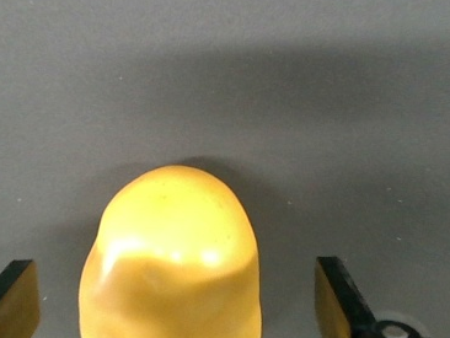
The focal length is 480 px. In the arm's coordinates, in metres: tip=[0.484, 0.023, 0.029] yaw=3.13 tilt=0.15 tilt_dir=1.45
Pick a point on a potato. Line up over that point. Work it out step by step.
Potato: pixel (170, 283)
Where the gripper would land: (178, 289)
Error right in the image ≈ -0.001 m
Error up in the image ≈ 0.012 m
Image right, in the arm's axes = (cos(yaw), sin(yaw)) = (cos(3.13), sin(3.13)) = (-1.000, 0.012)
Image up, in the arm's axes = (-sin(yaw), cos(yaw)) = (-0.012, -1.000)
Move = error right · image right + error up · image up = -0.001 · (-1.000, 0.012) + 0.012 · (-0.012, -1.000) = (0.001, -0.012) m
Goal = tip + move = (0.484, 0.023) + (0.001, -0.012) = (0.485, 0.011) m
Length of the move = √(0.001² + (-0.012)²) = 0.012 m
Lined up before moving (within 0.02 m)? 0.012 < 0.02, so yes
